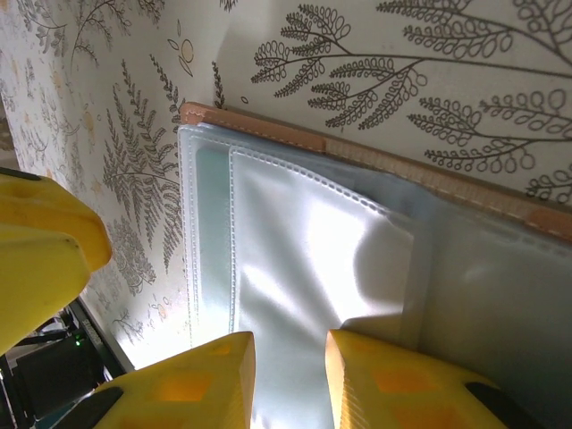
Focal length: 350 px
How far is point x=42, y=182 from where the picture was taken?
Estimated at 11.5 cm.
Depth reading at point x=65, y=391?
Approximately 32.9 cm.
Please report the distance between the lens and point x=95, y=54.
17.6 cm.
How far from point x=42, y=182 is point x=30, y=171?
It comes to 37.0 cm.
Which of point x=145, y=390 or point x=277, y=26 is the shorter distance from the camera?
Point x=145, y=390 is nearer the lens.
